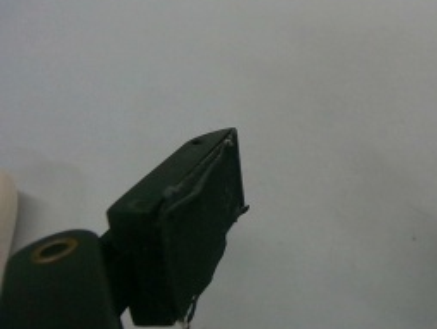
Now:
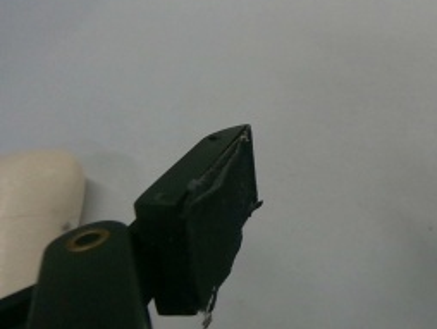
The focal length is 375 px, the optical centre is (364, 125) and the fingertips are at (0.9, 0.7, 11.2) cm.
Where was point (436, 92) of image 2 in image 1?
[421, 92]
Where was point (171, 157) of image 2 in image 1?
[124, 166]
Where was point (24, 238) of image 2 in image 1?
out of view
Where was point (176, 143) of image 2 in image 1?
[130, 151]
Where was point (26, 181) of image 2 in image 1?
out of view
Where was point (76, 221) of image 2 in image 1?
[9, 239]
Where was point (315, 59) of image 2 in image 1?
[288, 56]
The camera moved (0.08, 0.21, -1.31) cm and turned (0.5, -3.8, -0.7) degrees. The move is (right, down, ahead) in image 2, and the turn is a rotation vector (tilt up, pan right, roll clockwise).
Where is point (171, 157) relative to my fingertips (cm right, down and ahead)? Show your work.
In image 1: (124, 166)
Lens distortion: small
Without the rotation = (124, 166) rotated by (-0.5, 3.8, 0.7) degrees = (157, 165)
Shift in x = 157 - 171 = -14 px
Pixels from centre = 157 - 364 = -207 px
Depth = (focal length * move right - pixels from centre * move ahead) / shift = (375 * 0.08 - (-207) * (-1.31)) / (-14) = (30 - 271.17) / (-14) = -241.17 / (-14) = 17.2 cm
Right of the camera = (x - centre x) * depth / focal length = (171 - 364) * 17.2 / 375 = -8.9 cm
Down from the camera = (y - centre y) * depth / focal length = (157 - 125) * 17.2 / 375 = 1.5 cm
From the fingertips = (right, down, depth) - fingertips = (-8.9, 1.5, 17.2) - (0.9, 0.7, 11.2) = (-9.8, 0.8, 6.0) cm
Would the fingertips close on that exact spot? no
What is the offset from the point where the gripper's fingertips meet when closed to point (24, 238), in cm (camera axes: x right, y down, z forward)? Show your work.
In image 1: out of view, so can't triangulate
Depth by eye ≈ 11.8 cm
Right of the camera = (x - centre x) * depth / focal length = (24 - 364) * 11.8 / 375 = -10.7 cm
Down from the camera = (y - centre y) * depth / focal length = (238 - 125) * 11.8 / 375 = 3.6 cm
From the fingertips = (right, down, depth) - fingertips = (-10.7, 3.6, 11.8) - (0.9, 0.7, 11.2) = (-11.6, 2.9, 0.6) cm
Would the fingertips close on that exact spot? no
